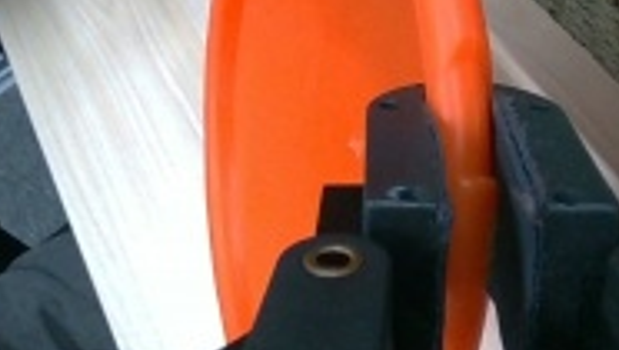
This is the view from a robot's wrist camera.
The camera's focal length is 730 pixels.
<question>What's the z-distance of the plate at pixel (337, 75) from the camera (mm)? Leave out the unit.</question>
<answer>202</answer>
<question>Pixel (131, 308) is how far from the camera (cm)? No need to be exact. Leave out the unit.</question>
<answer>36</answer>
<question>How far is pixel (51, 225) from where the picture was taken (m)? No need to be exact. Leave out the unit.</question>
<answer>1.33</answer>
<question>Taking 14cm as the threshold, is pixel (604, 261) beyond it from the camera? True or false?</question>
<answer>False</answer>
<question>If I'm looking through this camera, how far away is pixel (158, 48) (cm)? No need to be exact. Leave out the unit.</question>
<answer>41</answer>
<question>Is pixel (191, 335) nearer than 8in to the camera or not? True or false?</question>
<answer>False</answer>
